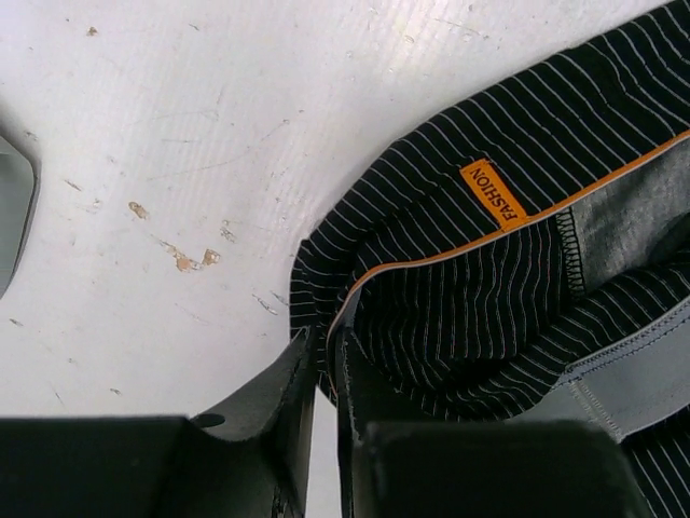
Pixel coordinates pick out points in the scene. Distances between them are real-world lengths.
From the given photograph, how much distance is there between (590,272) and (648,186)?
1.46 inches

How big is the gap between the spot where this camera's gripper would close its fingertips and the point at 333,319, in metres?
0.016

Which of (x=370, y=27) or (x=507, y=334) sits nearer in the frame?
(x=370, y=27)

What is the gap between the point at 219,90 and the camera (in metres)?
0.163

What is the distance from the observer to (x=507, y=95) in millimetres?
145

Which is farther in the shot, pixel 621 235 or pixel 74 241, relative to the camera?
pixel 74 241

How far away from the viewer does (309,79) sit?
0.157 meters

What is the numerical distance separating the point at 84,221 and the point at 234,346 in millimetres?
90

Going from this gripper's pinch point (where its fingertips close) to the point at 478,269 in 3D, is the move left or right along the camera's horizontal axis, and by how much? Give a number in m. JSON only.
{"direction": "right", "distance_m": 0.058}

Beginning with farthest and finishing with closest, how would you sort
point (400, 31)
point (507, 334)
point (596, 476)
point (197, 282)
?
point (197, 282), point (507, 334), point (400, 31), point (596, 476)

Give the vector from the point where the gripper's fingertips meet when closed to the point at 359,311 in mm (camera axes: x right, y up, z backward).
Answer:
(11, 4, -31)

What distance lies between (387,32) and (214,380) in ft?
0.582

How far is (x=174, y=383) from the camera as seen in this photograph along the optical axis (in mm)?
218

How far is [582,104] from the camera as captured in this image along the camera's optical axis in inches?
5.55

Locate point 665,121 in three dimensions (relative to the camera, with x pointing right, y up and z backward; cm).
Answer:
(10.3, 4.6, -13.6)

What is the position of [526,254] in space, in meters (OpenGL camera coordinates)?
(0.068, 0.003, -0.164)

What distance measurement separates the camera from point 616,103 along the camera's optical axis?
5.50 inches

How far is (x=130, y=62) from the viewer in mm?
163

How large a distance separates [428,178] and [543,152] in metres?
0.040

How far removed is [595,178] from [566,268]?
4.0cm

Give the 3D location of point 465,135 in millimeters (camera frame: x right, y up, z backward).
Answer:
(40, 45, -148)

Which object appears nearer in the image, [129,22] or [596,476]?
[596,476]

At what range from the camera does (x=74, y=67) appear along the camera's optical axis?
0.547 ft

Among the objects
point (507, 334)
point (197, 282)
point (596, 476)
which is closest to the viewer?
point (596, 476)

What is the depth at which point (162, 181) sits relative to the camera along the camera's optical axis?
0.179m

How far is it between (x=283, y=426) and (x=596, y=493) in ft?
0.158

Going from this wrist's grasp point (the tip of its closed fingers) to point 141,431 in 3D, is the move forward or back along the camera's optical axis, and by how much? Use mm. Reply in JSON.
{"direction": "back", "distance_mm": 115}
